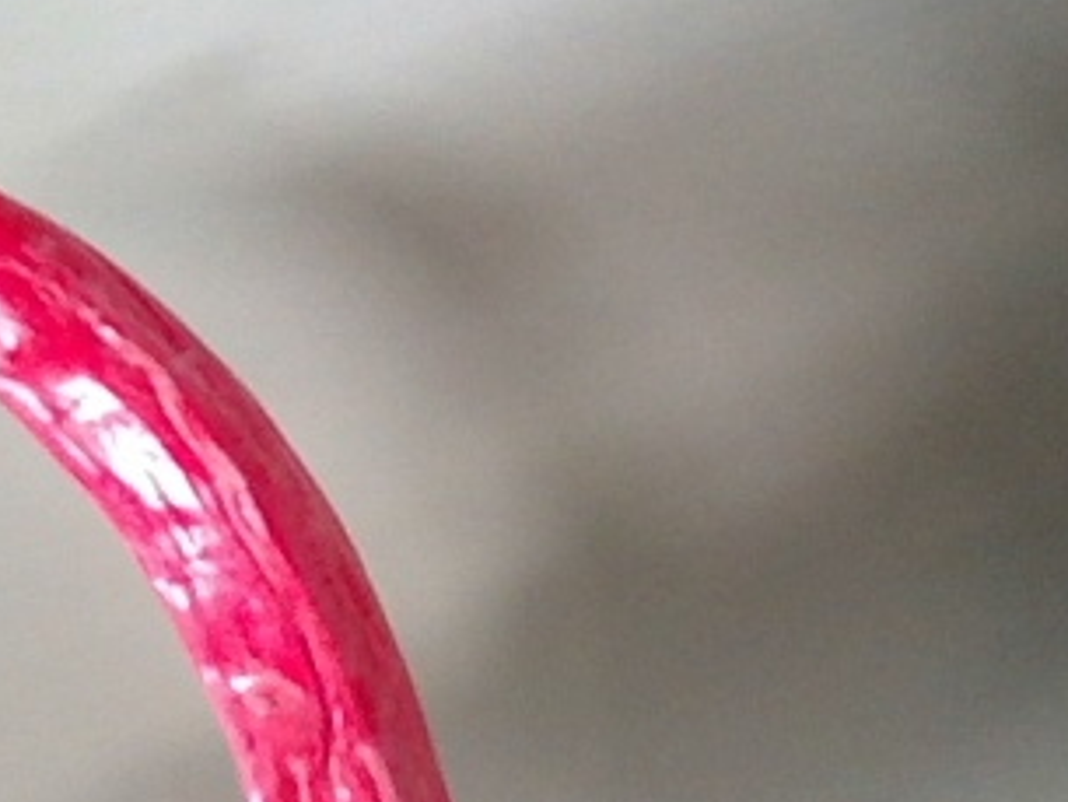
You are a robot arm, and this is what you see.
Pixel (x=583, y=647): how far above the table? around 0.0 centimeters
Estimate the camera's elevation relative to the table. around 20.3 centimeters
